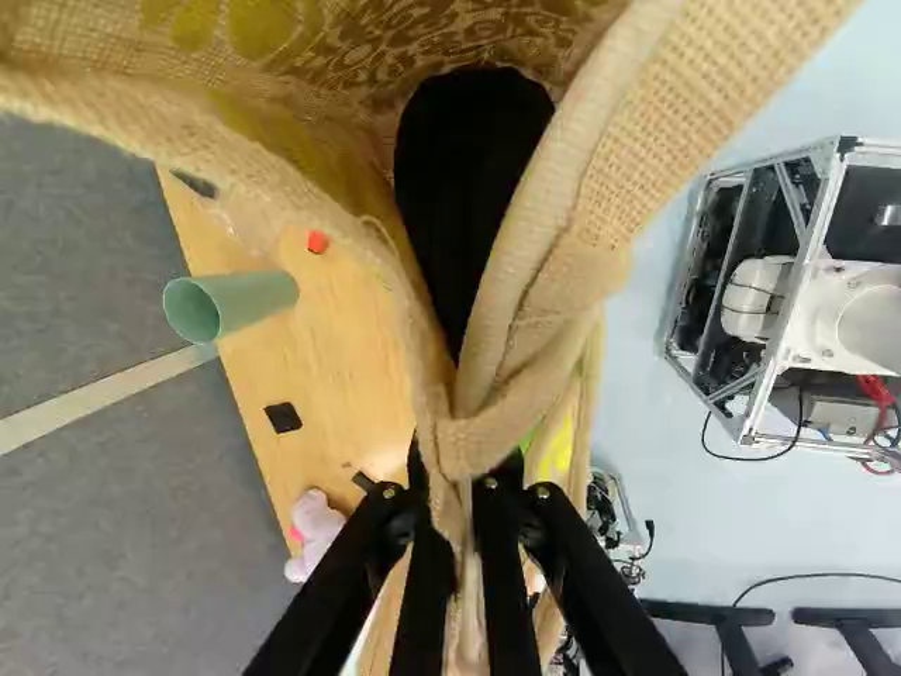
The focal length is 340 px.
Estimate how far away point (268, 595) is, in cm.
82.1
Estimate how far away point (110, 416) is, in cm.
52.3
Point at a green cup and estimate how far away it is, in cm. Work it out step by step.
Pixel: (228, 302)
Opposite edges: (228, 274), (234, 331)
Size in the image = sqrt((234 - 228)^2 + (331 - 274)^2) = 57 px
Physical size: about 8.2 cm
Depth = focal length * physical size / size in the image = 340 * 8.2 / 57 = 48.9 cm
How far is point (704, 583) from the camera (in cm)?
146.3
